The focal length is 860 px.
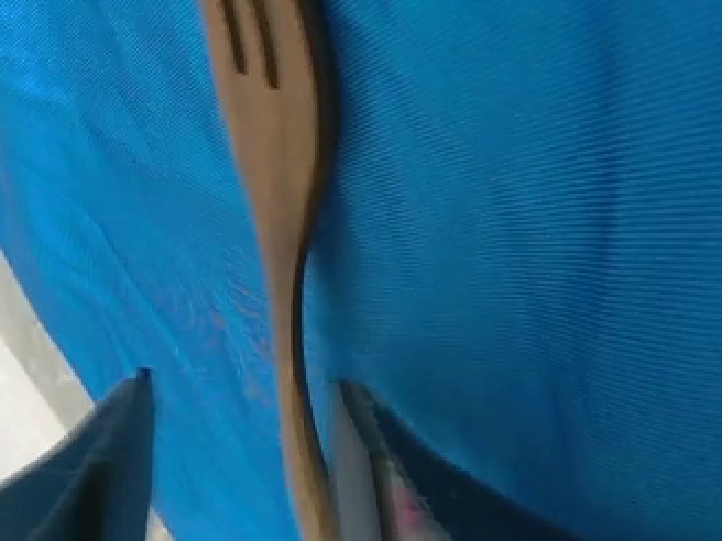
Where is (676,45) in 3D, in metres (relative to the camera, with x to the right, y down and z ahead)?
(0.026, -0.019, 0.076)

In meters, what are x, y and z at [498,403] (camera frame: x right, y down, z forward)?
(0.019, 0.019, 0.125)

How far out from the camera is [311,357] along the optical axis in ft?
0.538

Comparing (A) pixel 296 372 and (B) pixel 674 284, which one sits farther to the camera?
(A) pixel 296 372

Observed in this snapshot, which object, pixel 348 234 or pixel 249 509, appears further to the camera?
pixel 249 509

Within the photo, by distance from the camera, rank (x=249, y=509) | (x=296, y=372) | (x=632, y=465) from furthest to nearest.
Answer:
(x=249, y=509) > (x=296, y=372) > (x=632, y=465)

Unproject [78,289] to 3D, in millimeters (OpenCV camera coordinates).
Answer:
(-85, 6, 251)

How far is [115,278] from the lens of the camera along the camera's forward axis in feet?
0.739

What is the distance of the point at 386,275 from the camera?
130mm

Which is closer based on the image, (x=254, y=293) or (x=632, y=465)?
(x=632, y=465)

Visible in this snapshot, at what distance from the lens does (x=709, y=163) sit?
0.079m

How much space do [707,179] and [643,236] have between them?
0.41 inches

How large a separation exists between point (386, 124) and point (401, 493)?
4.7cm

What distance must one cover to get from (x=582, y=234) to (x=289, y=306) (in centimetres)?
6.4

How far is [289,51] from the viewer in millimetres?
115

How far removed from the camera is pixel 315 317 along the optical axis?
0.155 meters

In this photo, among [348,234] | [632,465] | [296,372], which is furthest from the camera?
[296,372]

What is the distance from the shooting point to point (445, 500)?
0.304 feet

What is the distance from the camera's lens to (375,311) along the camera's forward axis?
13.8cm

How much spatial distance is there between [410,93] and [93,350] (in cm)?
20.3

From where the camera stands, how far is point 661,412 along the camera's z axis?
0.100 metres
